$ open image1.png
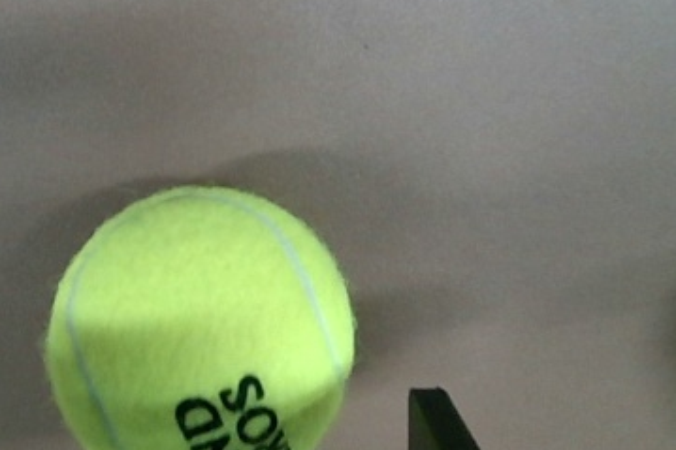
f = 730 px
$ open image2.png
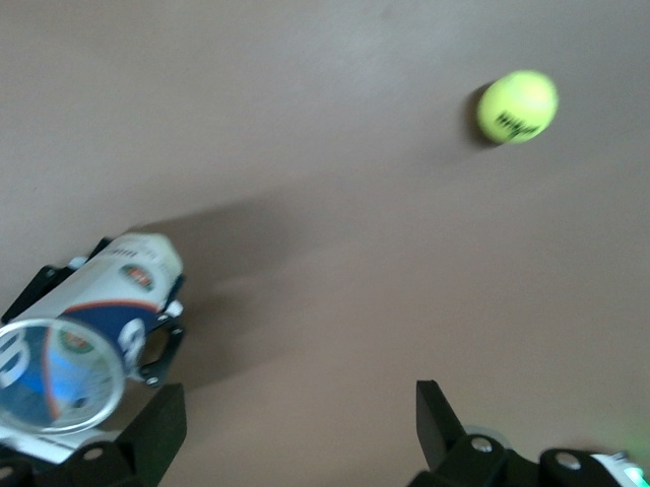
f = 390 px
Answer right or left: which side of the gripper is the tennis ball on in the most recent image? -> Right.
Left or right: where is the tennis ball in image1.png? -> Left.
